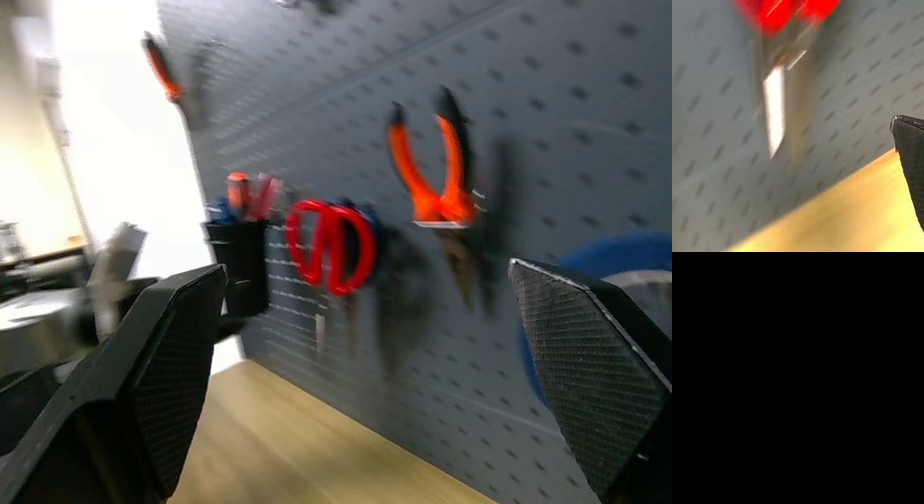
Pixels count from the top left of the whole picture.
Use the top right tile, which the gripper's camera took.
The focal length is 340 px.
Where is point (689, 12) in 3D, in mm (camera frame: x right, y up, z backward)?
(-60, 63, -179)

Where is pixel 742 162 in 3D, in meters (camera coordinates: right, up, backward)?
(-0.044, -0.029, -0.269)

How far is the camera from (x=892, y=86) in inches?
12.28

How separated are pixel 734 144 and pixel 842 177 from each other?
0.135m

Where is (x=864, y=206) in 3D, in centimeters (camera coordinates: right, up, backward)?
(5.8, -7.2, -32.5)

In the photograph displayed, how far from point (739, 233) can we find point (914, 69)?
214 mm

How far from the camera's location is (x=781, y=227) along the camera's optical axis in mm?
321

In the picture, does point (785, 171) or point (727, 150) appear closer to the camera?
point (727, 150)

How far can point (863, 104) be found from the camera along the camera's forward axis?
305mm

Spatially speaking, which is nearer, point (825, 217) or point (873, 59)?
point (873, 59)

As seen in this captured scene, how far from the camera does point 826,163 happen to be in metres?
0.323

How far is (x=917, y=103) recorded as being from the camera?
0.346 metres

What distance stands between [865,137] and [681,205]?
176 mm

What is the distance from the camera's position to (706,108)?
0.730 feet

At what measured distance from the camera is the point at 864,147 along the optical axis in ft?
1.116

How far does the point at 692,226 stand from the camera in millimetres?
279

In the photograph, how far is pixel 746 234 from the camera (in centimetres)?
31.9

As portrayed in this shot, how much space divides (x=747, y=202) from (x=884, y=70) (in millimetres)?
162

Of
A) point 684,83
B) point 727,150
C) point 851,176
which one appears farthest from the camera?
point 851,176

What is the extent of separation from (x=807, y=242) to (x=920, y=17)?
209mm

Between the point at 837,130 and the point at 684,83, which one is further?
the point at 837,130

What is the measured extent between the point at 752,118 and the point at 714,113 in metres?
0.031

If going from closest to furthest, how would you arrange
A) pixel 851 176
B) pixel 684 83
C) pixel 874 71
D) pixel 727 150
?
pixel 684 83 < pixel 727 150 < pixel 874 71 < pixel 851 176
